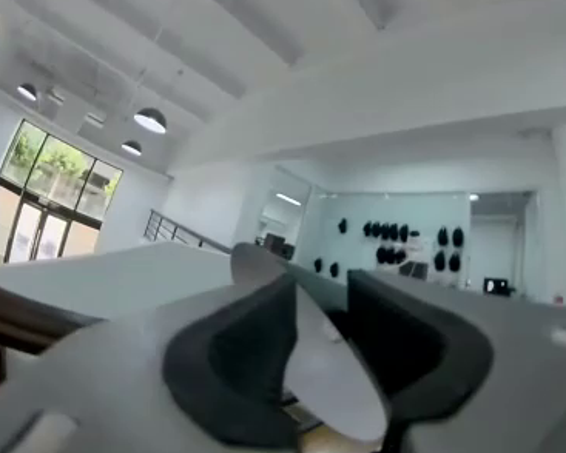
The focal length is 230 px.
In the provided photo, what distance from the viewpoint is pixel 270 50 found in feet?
8.84

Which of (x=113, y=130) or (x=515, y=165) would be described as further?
(x=113, y=130)

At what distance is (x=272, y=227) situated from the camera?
4162 millimetres

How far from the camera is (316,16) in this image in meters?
2.08

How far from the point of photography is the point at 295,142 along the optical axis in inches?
95.57

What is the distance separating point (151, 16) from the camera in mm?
2456

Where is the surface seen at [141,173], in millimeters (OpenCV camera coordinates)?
(-3780, -1215, 5678)

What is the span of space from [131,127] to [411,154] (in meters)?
6.28

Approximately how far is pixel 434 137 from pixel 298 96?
1.84 metres

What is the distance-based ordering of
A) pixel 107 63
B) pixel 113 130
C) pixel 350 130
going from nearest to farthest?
pixel 350 130
pixel 107 63
pixel 113 130

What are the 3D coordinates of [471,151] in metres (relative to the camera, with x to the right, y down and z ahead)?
(2.723, -0.934, 2.609)

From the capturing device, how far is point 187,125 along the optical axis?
507.7cm

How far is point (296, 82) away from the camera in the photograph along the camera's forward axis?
276.8 centimetres

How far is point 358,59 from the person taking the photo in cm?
200.8

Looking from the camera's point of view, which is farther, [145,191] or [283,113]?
[145,191]

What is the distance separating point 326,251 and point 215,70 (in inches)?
150.43

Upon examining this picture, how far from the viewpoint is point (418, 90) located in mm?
1418

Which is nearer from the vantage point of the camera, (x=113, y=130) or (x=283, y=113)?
(x=283, y=113)

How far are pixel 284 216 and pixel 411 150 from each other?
2.49 metres

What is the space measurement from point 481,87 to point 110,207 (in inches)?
283.55

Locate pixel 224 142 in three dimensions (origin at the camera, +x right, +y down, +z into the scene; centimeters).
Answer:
(-105.2, -142.0, 384.4)

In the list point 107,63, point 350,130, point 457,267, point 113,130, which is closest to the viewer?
point 350,130

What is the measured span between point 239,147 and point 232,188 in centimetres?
69.3
